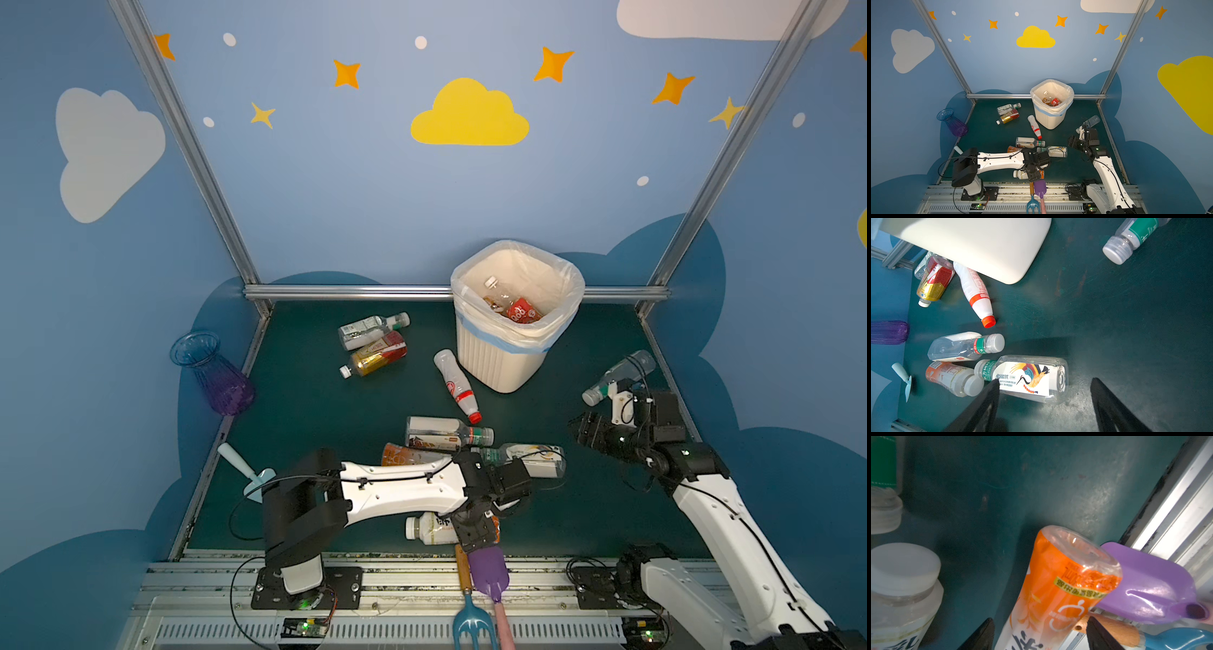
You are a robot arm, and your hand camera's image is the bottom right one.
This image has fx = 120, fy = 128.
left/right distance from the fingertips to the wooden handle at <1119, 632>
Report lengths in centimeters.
Looks like 8.6 centimeters to the right.
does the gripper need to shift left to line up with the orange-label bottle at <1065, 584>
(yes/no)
No.
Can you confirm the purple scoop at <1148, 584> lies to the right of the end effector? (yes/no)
Yes.
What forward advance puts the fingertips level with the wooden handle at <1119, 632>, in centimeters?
1.5 centimeters forward.
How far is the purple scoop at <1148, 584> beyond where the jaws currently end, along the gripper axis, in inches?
Something like 0.9 inches.
